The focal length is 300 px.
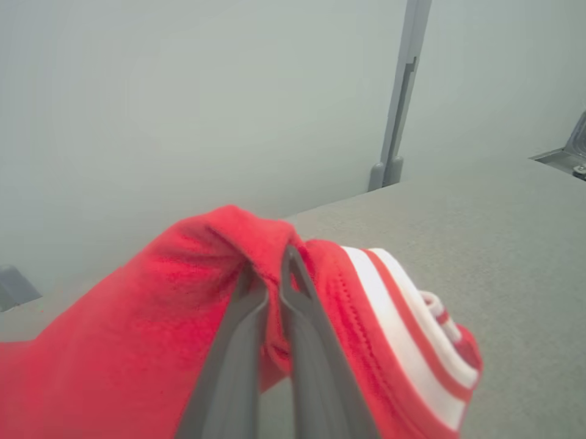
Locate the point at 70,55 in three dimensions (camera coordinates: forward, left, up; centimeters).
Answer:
(46.3, 35.8, 26.7)

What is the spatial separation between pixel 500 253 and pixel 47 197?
30.42 inches

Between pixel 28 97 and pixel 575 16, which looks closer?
pixel 28 97

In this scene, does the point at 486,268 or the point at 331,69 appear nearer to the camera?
the point at 486,268

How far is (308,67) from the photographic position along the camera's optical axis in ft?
2.118

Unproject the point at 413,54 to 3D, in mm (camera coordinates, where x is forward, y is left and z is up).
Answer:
(733, -286, 392)

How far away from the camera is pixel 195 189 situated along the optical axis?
0.687 meters

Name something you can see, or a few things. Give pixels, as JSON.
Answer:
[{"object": "garment", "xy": [180, 329]}]

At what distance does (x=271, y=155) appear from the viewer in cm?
72.1

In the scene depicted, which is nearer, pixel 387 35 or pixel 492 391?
pixel 492 391

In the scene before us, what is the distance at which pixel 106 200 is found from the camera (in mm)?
613

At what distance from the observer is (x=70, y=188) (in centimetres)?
56.9

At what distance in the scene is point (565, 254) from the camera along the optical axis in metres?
0.381

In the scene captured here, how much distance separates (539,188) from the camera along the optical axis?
20.23 inches

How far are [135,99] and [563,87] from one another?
133.7 centimetres

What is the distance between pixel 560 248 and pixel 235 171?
1.949 feet

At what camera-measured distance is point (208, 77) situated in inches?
22.48

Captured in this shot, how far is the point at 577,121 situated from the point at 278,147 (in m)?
1.286
